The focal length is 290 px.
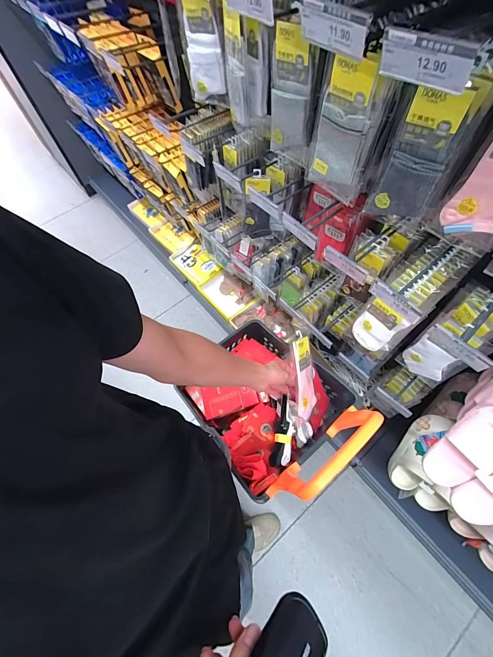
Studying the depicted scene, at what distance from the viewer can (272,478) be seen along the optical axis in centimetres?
70.3

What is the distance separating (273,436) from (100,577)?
2.124ft

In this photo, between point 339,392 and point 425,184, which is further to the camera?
point 339,392

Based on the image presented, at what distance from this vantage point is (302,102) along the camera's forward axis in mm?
564

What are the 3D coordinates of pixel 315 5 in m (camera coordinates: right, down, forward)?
(0.081, -0.380, 0.345)

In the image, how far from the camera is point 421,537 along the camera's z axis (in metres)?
1.091

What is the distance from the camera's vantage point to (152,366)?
1.209ft

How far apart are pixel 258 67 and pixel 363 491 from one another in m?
1.423

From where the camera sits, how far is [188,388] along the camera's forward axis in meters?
1.007

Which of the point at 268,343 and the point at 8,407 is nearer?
the point at 8,407

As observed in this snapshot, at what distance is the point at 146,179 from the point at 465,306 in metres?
1.462

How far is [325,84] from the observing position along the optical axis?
483 mm

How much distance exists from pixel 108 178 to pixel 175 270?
0.803 meters

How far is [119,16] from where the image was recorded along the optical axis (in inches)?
44.61

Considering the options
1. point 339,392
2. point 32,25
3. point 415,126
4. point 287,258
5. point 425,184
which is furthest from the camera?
point 32,25

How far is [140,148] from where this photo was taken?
120.0cm

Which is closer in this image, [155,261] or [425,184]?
[425,184]

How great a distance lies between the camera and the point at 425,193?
1.608 feet

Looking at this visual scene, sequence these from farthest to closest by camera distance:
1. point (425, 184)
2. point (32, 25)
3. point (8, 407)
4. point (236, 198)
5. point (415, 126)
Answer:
point (32, 25)
point (236, 198)
point (425, 184)
point (415, 126)
point (8, 407)

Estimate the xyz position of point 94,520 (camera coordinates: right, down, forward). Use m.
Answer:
(-0.111, 0.141, 0.214)

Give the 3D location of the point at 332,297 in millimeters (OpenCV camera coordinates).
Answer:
(300, -108, 1017)

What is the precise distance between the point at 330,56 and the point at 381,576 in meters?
1.517

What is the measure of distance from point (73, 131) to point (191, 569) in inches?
85.30
